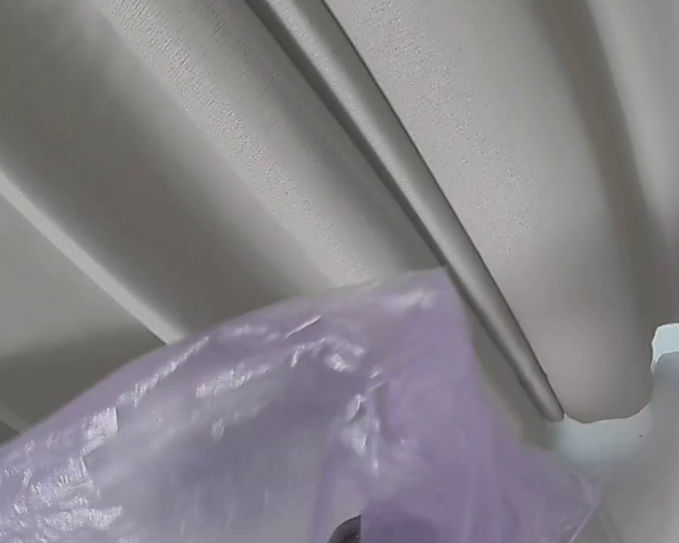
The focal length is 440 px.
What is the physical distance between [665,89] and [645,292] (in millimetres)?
167

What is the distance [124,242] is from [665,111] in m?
0.36

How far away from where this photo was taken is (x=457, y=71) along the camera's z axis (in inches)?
7.31

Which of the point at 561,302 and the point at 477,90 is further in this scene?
the point at 561,302

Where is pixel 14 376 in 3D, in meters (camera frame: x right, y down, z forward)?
(-0.296, 0.092, 0.346)

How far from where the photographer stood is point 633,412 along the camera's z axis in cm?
34.1

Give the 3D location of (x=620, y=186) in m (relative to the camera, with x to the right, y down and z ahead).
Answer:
(0.187, -0.059, 0.258)

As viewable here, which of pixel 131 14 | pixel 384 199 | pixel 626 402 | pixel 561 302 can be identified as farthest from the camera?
pixel 626 402

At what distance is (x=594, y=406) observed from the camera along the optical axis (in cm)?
34.7

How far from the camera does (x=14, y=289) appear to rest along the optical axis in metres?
0.33

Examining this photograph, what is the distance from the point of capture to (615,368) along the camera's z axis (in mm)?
307

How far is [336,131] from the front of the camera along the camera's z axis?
20.2cm

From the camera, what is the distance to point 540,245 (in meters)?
0.24

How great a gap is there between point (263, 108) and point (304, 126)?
0.02m

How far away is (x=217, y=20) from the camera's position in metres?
0.17

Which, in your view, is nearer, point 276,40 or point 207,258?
point 276,40

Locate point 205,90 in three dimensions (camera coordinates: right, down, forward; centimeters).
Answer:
(-5.8, -7.7, 18.0)

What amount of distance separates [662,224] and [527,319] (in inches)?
5.91

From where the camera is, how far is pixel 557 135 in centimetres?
20.2

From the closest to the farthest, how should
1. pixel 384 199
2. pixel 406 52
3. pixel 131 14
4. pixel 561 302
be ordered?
pixel 131 14
pixel 406 52
pixel 384 199
pixel 561 302

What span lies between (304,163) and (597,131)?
0.17 meters

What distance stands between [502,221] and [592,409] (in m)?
0.23

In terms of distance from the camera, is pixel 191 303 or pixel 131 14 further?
pixel 191 303
